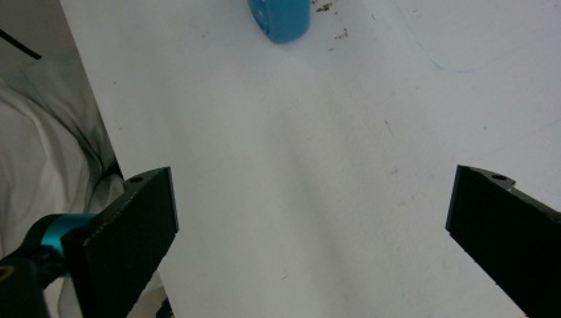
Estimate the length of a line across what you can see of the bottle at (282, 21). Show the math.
Real size ≈ 4.9 cm
Edge pixels: (256, 21), (308, 21)
Size in the image = 308 − 256 = 52 px
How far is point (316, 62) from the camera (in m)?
0.268
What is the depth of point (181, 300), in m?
0.247
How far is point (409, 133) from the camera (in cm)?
25.5
